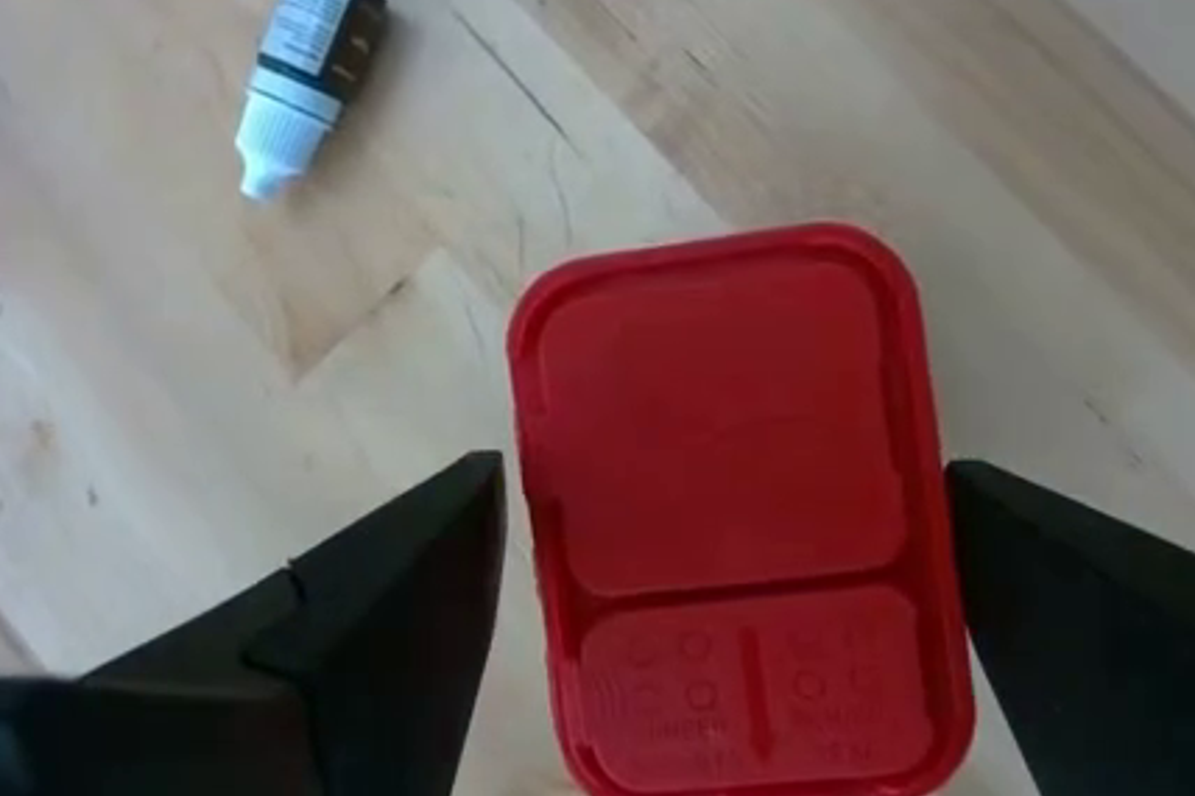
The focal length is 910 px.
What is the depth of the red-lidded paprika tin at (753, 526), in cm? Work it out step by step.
Real size: about 4.7 cm
Edges: (535, 555), (948, 501)
Size in pixels = sqrt((948 - 535)^2 + (555 - 501)^2) = 417 px
Depth = focal length * real size / size in pixels = 910 * 4.7 / 417 = 10.3 cm
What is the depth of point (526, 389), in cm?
10.5
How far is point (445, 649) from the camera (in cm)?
8.5
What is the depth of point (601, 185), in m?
0.185
